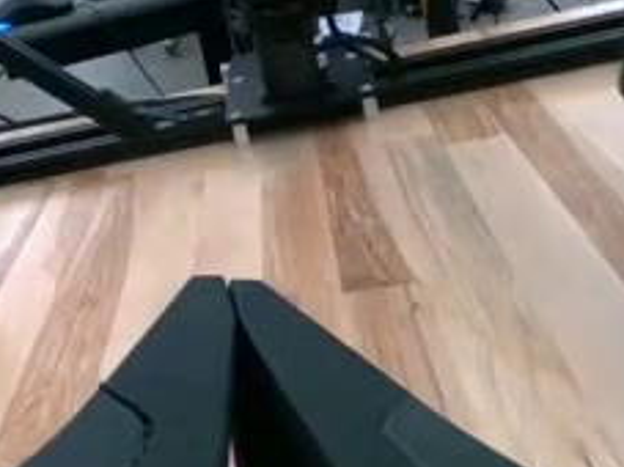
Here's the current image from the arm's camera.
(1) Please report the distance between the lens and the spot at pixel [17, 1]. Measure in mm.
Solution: 1154 millimeters
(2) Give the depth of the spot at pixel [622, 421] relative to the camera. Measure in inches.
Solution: 14.8 inches
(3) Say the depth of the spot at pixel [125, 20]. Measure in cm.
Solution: 109.1 centimeters
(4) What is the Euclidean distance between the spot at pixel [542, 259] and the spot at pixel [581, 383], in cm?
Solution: 10.5 centimeters
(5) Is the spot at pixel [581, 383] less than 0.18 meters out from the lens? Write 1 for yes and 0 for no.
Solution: 0
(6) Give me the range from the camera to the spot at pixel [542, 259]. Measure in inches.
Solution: 19.4 inches
